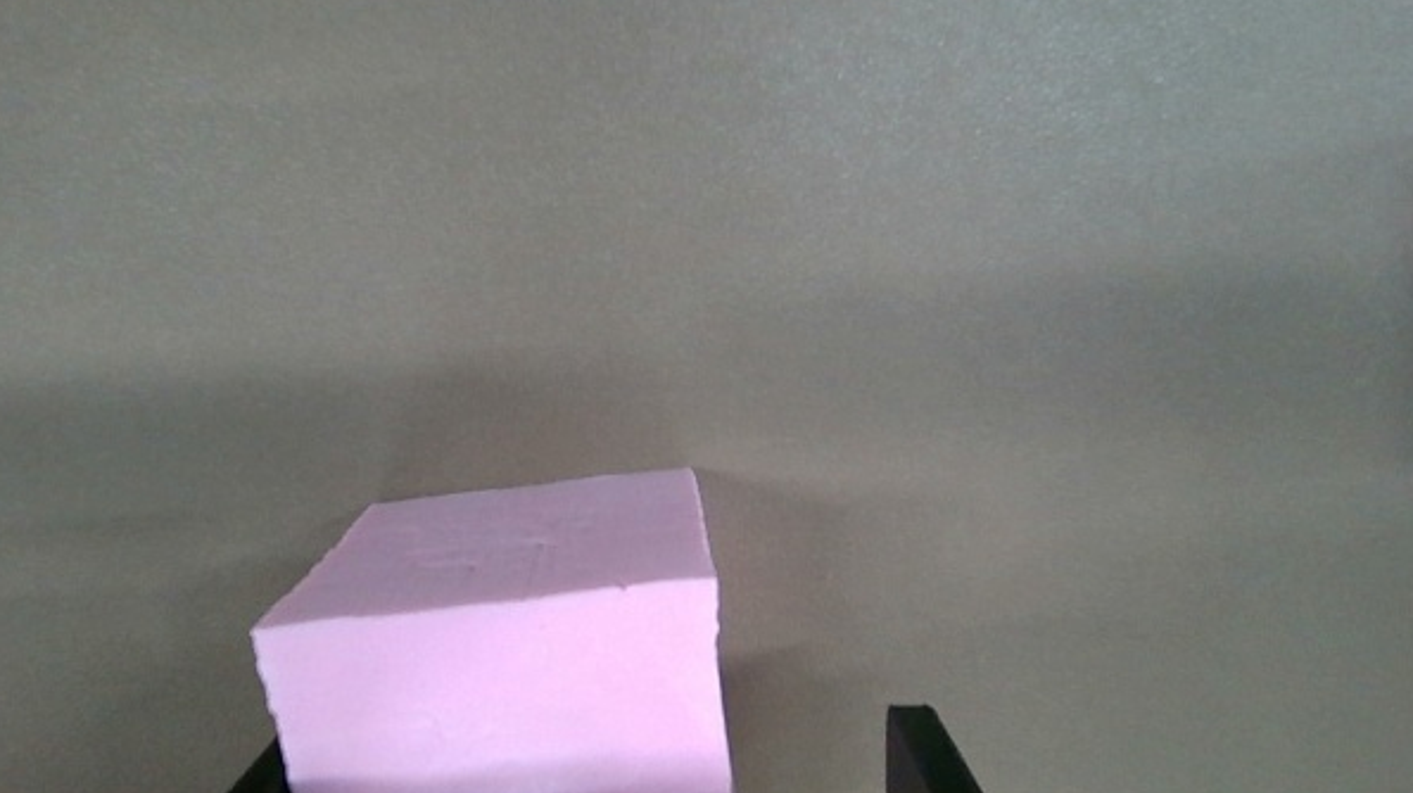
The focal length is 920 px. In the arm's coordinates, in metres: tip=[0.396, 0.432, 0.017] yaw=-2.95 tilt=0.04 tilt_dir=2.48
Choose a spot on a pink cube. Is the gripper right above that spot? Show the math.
Pink cube: at (518, 734)
Where the gripper would land: (617, 725)
Error right in the image ≈ -0.011 m
Error up in the image ≈ 0.021 m
Image right, in the arm's axes = (cos(yaw), sin(yaw)) = (cos(-2.95), sin(-2.95)) = (-0.982, -0.190)
Image up, in the arm's axes = (-sin(yaw), cos(yaw)) = (0.190, -0.982)
Move = error right * image right + error up * image up = -0.011 * (-0.982, -0.190) + 0.021 * (0.190, -0.982) = (0.015, -0.019) m
New position = tip + move = (0.396, 0.432) + (0.015, -0.019) = (0.411, 0.413) m
Distance to move = sqrt(0.015^2 + (-0.019)^2) = 0.024 m
Lined up (within 0.02 m)? 0.024 >= 0.02, so no
